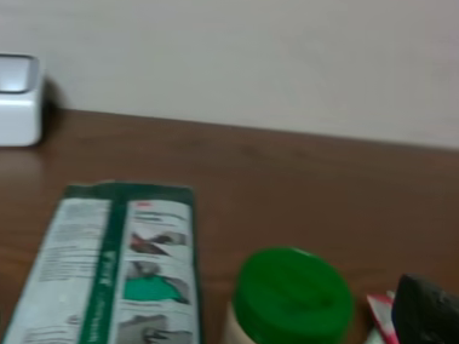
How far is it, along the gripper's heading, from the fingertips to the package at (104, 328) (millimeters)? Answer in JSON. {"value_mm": 121}
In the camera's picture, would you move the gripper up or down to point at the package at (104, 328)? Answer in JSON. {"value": "down"}
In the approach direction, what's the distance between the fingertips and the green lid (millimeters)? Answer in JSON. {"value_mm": 94}
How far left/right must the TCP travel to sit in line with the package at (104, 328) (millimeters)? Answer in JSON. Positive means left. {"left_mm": 57}
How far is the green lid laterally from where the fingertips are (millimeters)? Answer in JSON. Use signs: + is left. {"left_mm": -57}
